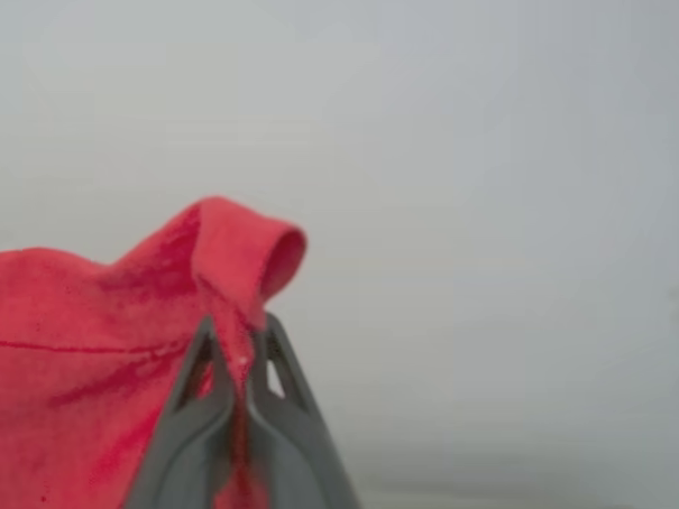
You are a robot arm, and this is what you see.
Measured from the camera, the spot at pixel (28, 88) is 45.8 centimetres away.
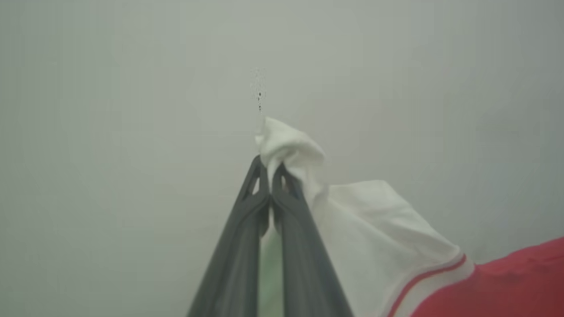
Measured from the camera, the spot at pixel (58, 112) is 38.6 centimetres away.
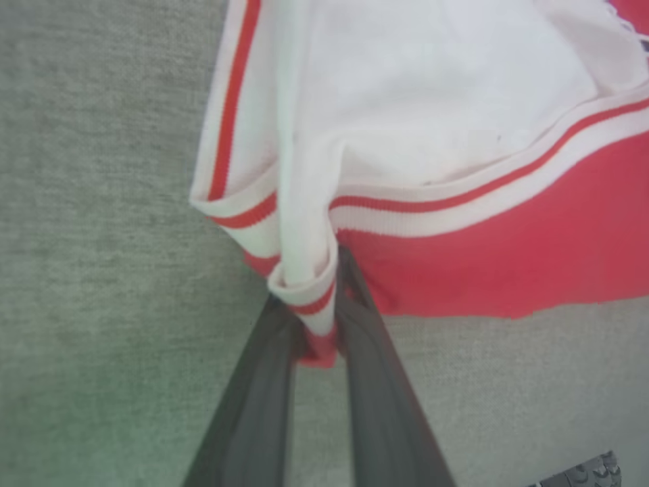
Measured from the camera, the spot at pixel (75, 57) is 7.6 centimetres away.
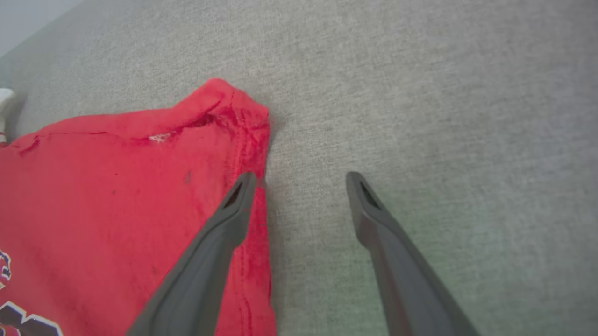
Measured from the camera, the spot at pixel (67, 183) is 16.4 centimetres away.
